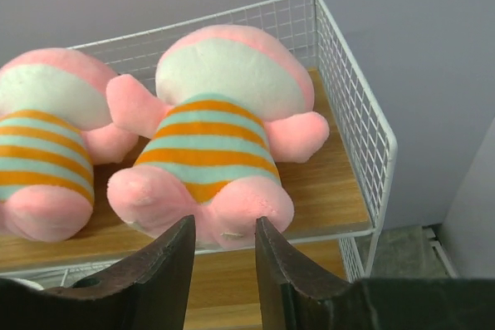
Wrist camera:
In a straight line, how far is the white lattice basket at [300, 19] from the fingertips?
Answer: approximately 237 millimetres
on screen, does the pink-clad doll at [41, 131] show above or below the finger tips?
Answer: above
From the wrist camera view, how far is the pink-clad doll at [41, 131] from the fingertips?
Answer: approximately 161 millimetres
